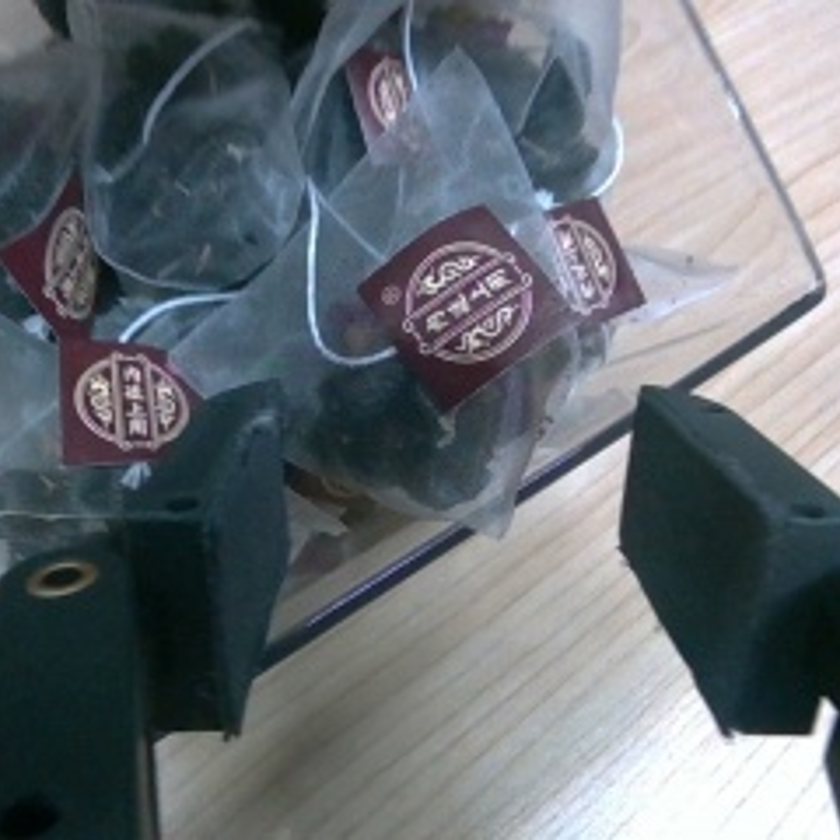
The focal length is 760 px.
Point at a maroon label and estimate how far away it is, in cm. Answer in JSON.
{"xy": [463, 299], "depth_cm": 9.4}
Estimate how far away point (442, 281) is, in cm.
9.3
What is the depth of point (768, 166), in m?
0.255
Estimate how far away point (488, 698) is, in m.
0.156
